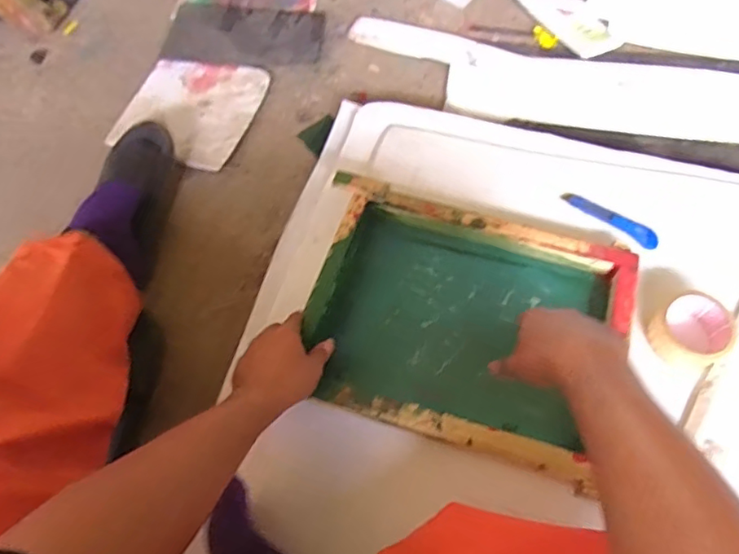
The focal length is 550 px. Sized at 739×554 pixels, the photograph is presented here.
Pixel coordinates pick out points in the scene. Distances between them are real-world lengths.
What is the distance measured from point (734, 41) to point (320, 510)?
3.464 ft

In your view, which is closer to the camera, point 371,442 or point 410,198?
point 371,442

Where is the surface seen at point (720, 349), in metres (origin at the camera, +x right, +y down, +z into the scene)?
(0.437, 0.090, 0.655)

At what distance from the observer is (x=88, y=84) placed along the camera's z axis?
0.993 m

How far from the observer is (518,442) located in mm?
600

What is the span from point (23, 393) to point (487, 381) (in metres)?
0.492

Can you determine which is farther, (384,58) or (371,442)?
(384,58)

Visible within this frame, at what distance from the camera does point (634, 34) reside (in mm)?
978

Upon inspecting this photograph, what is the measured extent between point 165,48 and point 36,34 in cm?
23.9

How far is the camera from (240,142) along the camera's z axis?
0.923m

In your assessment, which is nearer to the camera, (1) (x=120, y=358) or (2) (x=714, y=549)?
(2) (x=714, y=549)

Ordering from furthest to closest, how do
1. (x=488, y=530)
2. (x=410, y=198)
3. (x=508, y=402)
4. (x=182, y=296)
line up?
(x=182, y=296) > (x=410, y=198) > (x=508, y=402) > (x=488, y=530)

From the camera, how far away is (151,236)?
2.904 ft

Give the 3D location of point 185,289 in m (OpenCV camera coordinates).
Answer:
(-0.273, 0.019, 0.830)

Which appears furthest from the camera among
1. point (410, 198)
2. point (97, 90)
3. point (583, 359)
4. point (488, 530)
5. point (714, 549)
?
point (97, 90)

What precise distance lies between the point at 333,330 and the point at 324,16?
65.6 cm

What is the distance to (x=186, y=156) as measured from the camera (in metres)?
0.910

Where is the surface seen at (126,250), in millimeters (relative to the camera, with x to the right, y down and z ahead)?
(-337, -37, 780)

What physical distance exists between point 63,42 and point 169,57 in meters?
0.206

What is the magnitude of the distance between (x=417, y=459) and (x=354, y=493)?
0.282 feet

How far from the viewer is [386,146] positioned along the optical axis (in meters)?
0.839

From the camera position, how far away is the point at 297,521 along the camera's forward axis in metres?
0.651

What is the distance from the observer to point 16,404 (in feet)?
1.705
